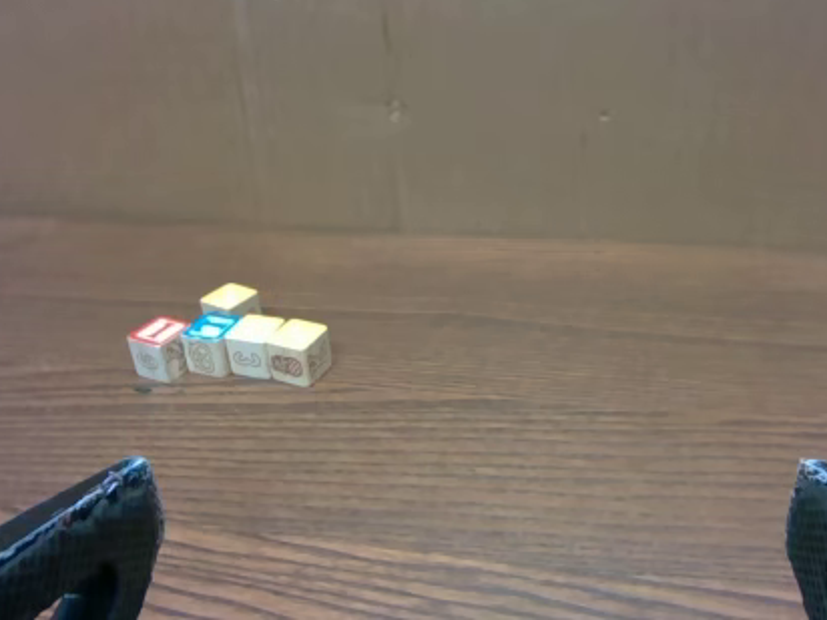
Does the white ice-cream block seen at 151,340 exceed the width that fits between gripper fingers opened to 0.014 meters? Yep.
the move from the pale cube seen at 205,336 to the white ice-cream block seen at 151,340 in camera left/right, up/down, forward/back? 0.035 meters left, 0.002 meters down, 0.003 meters back.
